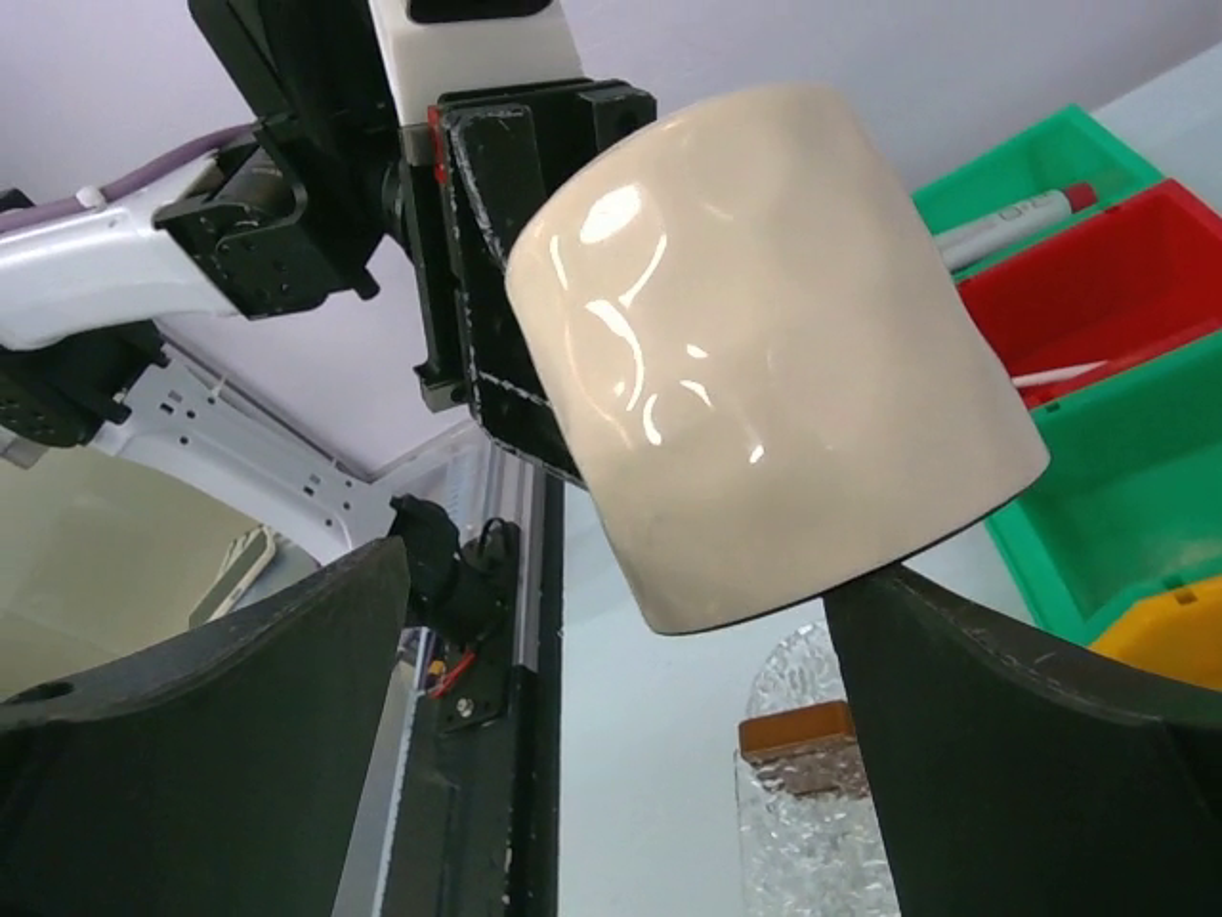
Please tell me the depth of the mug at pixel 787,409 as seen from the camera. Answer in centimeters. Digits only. 12
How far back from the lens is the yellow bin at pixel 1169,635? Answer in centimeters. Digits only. 32
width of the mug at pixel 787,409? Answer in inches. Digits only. 3
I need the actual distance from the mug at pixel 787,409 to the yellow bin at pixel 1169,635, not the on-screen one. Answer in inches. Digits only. 12
